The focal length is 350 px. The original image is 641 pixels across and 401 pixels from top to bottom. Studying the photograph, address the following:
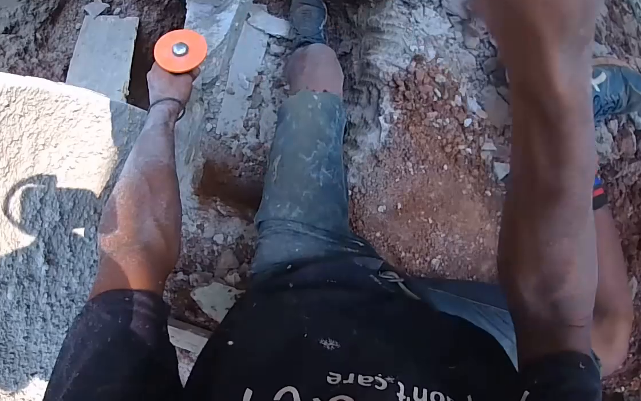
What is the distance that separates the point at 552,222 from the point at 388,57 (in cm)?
55.5

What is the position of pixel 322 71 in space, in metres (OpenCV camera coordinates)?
(0.009, -0.209, 0.541)

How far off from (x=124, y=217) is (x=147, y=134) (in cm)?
15.1

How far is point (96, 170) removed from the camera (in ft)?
1.204

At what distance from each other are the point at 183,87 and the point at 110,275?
33.3cm

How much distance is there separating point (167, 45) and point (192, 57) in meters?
0.043

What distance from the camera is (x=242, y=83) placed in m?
1.098

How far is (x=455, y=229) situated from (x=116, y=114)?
0.557 m

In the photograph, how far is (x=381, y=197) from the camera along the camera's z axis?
620mm

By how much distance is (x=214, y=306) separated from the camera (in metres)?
0.563

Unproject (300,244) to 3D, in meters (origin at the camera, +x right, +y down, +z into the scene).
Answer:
(-0.027, 0.059, 0.474)

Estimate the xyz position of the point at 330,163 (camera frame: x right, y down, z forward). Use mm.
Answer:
(15, -54, 516)

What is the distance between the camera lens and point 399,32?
0.635m

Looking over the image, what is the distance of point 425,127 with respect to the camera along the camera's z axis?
61.7 cm

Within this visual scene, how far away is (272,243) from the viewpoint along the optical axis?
47.7 cm

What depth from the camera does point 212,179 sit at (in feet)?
3.607

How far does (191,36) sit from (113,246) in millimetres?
348

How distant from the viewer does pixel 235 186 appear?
43.66 inches
